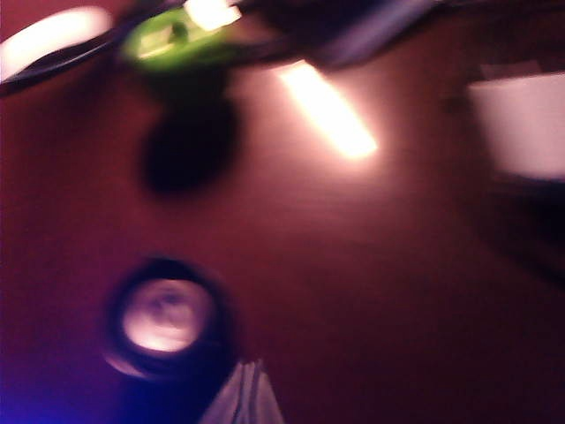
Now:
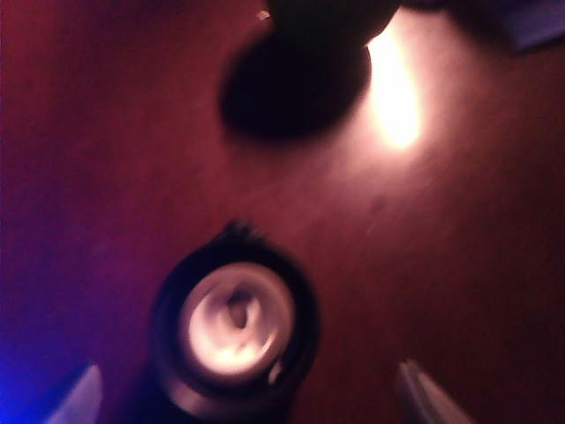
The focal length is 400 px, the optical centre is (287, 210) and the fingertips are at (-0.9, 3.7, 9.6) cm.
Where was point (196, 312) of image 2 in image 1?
[136, 317]
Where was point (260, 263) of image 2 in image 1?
[177, 277]
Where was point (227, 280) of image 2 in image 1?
[155, 293]
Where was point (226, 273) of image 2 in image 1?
[153, 289]
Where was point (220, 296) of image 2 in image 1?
[153, 303]
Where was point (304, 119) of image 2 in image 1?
[201, 168]
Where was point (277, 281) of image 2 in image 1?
[192, 287]
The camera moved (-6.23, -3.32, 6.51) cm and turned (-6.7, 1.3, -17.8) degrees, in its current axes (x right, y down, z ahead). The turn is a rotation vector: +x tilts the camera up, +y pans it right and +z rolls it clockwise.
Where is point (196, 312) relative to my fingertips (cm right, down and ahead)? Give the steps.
Same point in image 1: (136, 317)
Lens distortion: small
Without the rotation = (136, 317) rotated by (6.7, -1.3, 17.8) degrees = (110, 218)
Parallax in y = 218 - 312 = -94 px
Pixels from centre = 218 - 210 = 8 px
Depth = (focal length * move down - pixels from centre * move ahead) / parallax = (400 * (-3.32) - 8 * 6.51) / (-94) = (-1328 - 52.08) / (-94) = -1380.08 / (-94) = 14.7 cm
Right of the camera = (x - centre x) * depth / focal length = (196 - 287) * 14.7 / 400 = -3.3 cm
Down from the camera = (y - centre y) * depth / focal length = (312 - 210) * 14.7 / 400 = 3.7 cm
From the fingertips = (right, down, depth) - fingertips = (-3.3, 3.7, 14.7) - (-0.9, 3.7, 9.6) = (-2.4, 0.0, 5.1) cm
Is that point where the fingertips would close? no
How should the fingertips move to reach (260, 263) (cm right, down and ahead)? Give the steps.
Same point in image 1: (177, 277)
Lens distortion: small
Without the rotation = (177, 277) rotated by (6.7, -1.3, 17.8) degrees = (160, 193)
Parallax in x = 160 - 260 = -100 px
Pixels from centre = 160 - 287 = -127 px
Depth = (focal length * move right - pixels from centre * move ahead) / parallax = (400 * (-6.23) - (-127) * 6.51) / (-100) = (-2492 - (-826.77)) / (-100) = -1665.23 / (-100) = 16.7 cm
Right of the camera = (x - centre x) * depth / focal length = (260 - 287) * 16.7 / 400 = -1.1 cm
Down from the camera = (y - centre y) * depth / focal length = (263 - 210) * 16.7 / 400 = 2.2 cm
From the fingertips = (right, down, depth) - fingertips = (-1.1, 2.2, 16.7) - (-0.9, 3.7, 9.6) = (-0.2, -1.5, 7.1) cm
Is that point where the fingertips would close? no
